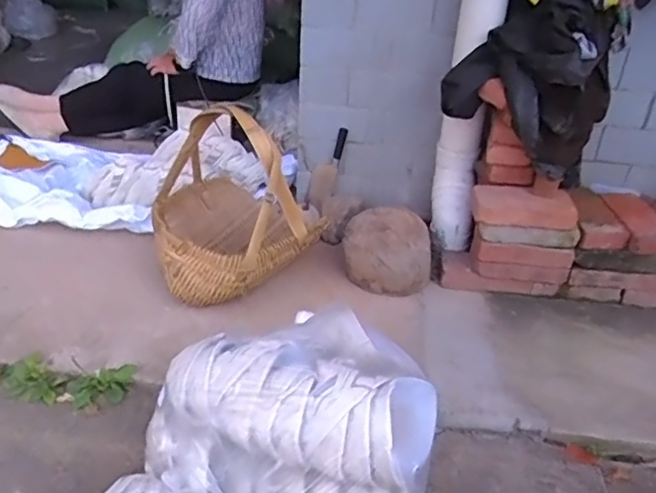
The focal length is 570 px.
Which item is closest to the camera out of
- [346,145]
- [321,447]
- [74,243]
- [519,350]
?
[321,447]

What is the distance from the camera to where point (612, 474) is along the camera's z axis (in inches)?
43.44

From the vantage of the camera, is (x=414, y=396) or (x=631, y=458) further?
(x=631, y=458)

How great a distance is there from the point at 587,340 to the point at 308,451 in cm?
85.0

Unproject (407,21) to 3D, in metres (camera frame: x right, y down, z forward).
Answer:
(0.212, -0.597, 1.504)

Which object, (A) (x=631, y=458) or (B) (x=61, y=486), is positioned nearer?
(B) (x=61, y=486)

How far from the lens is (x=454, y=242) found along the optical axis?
5.250 ft

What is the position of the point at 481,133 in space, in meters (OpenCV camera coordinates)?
(0.420, -0.307, 1.548)

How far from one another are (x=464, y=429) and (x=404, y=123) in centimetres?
89.9

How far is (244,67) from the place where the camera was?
196.0cm

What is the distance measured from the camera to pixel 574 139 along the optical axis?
4.402 feet

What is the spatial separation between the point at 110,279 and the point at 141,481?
0.688 meters

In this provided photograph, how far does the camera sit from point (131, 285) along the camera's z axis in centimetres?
144.2

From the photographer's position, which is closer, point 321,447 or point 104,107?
point 321,447

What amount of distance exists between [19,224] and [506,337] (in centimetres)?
139.2

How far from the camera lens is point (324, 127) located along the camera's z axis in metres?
1.734

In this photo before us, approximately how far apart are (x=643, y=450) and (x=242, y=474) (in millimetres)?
802

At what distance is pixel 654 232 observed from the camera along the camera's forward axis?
1425 mm

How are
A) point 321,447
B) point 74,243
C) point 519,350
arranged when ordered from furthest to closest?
point 74,243 > point 519,350 > point 321,447

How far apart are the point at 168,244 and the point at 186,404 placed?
51.6 centimetres

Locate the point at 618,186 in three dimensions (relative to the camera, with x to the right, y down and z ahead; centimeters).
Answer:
(88.6, -18.2, 172.8)

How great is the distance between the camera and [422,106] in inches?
64.35

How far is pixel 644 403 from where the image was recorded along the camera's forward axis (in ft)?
3.982
